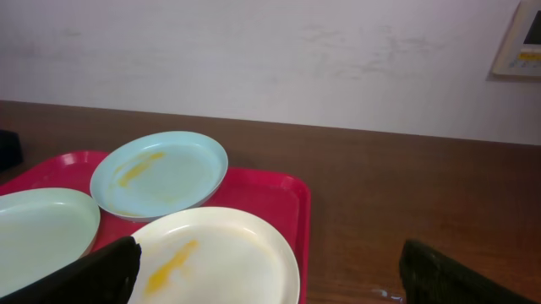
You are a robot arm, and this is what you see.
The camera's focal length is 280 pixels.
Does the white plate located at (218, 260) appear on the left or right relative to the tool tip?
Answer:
left
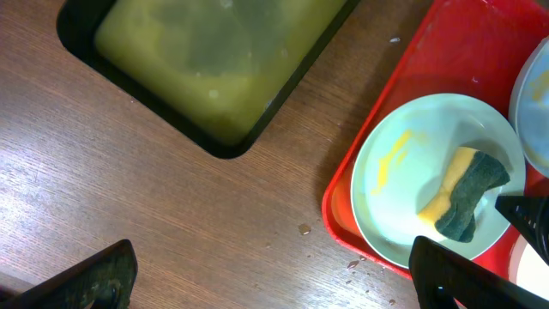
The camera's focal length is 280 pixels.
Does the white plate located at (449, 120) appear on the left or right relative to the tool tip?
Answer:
right
